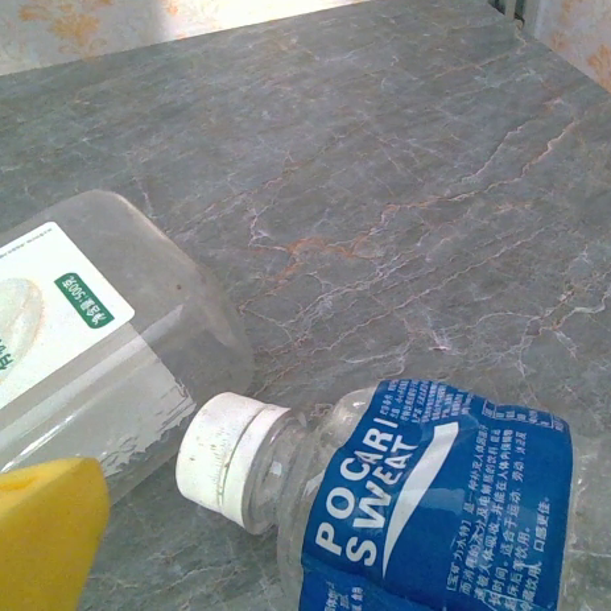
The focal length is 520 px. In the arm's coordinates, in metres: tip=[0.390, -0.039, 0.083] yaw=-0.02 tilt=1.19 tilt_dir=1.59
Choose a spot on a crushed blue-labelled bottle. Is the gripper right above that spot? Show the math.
Crushed blue-labelled bottle: at (436, 507)
Spot straight below the gripper: (368, 505)
Offset right in the picture ≈ 0.013 m
Offset up in the picture ≈ -0.001 m
Picture right, in the arm's axes = (cos(yaw), sin(yaw)) = (cos(-0.02), sin(-0.02)) = (1.000, -0.020)
Picture up, in the arm's axes = (-sin(yaw), cos(yaw)) = (0.020, 1.000)
Move = offset right × picture right + offset up × picture up = 0.013 × (1.000, -0.020) + (-0.001) × (0.020, 1.000) = (0.013, -0.001) m
New position = tip + move = (0.390, -0.039) + (0.013, -0.001) = (0.403, -0.040) m
Distance to move = √(0.013² + (-0.001)²) = 0.013 m
Lined up (within 0.02 m)? 0.013 < 0.02, so yes
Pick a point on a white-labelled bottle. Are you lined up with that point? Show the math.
White-labelled bottle: at (54, 335)
Spot straight below the gripper: (368, 505)
Offset right in the picture ≈ -0.087 m
Offset up in the picture ≈ 0.049 m
Picture right, in the arm's axes = (cos(yaw), sin(yaw)) = (cos(-0.02), sin(-0.02)) = (1.000, -0.020)
Picture up, in the arm's axes = (-sin(yaw), cos(yaw)) = (0.020, 1.000)
Move = offset right × picture right + offset up × picture up = -0.087 × (1.000, -0.020) + 0.049 × (0.020, 1.000) = (-0.086, 0.051) m
New position = tip + move = (0.390, -0.039) + (-0.086, 0.051) = (0.304, 0.012) m
Distance to move = √((-0.086)² + 0.051²) = 0.100 m
Lined up (within 0.02 m)? 0.100 ≥ 0.02, so no
